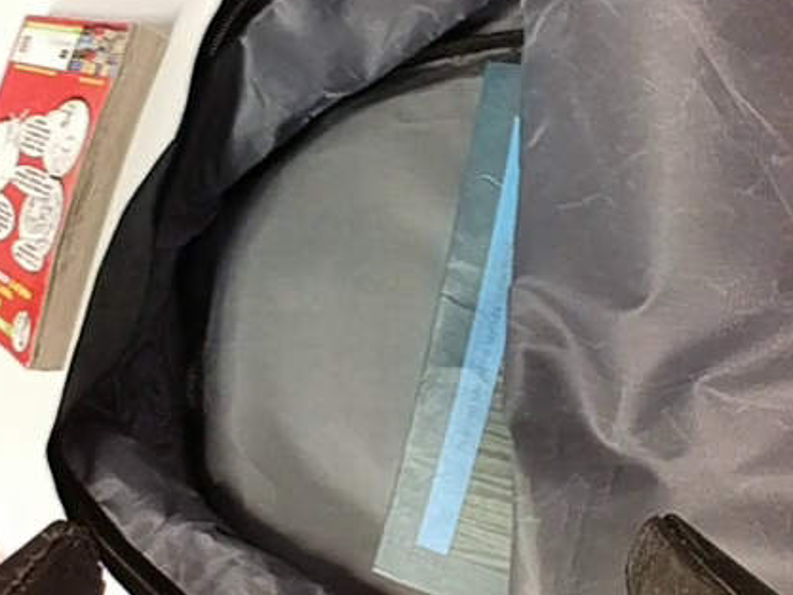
[request] If this photo were flipped horizontally, which side would the red cover near (61,73) be on, left or right?
A. left
B. right
[reply] B. right
[request] If the camera rolled a full turn around its lens axis, which side of the image would the red cover near (61,73) be on, left or right?
A. right
B. left
[reply] B. left
